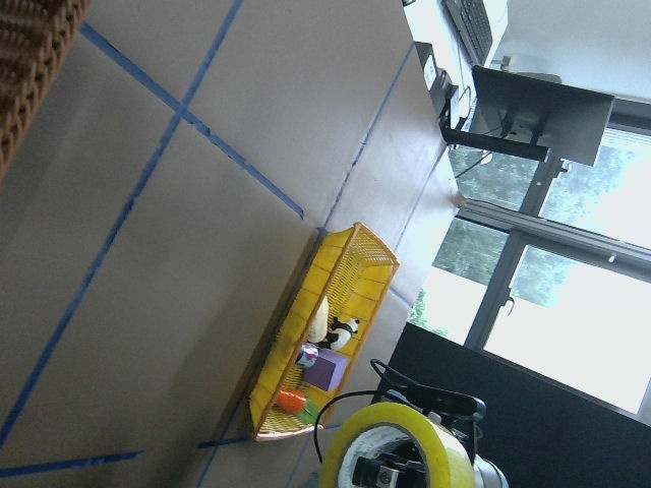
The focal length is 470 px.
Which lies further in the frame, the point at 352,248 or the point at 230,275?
the point at 352,248

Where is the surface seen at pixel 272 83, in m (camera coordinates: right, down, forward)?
(-0.068, -0.206, 0.598)

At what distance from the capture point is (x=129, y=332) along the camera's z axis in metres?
0.530

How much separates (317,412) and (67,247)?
2.227 ft

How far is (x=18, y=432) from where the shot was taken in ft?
1.480

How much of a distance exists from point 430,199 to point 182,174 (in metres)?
0.923

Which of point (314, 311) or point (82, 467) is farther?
point (314, 311)

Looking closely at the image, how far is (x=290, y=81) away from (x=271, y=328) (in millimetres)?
400

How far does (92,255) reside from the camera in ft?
1.498

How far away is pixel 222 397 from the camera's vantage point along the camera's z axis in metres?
0.743

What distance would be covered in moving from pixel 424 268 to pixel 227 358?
932mm

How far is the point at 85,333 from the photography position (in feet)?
1.577

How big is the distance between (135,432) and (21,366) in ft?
0.687

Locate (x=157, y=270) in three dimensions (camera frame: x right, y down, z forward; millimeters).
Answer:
(-191, 27, 536)

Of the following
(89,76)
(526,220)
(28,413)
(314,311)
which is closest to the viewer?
(89,76)

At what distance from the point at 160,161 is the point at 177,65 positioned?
9.6cm

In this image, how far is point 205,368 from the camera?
0.680m

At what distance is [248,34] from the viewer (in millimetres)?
536

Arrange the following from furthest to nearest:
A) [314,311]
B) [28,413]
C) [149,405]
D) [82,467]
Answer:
[314,311] > [149,405] > [82,467] > [28,413]

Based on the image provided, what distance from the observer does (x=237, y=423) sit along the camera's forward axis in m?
0.811

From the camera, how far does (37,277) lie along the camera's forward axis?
0.415 m

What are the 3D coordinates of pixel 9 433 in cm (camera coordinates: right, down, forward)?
(-29.7, 17.6, 44.1)

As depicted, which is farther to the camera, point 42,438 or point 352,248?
point 352,248
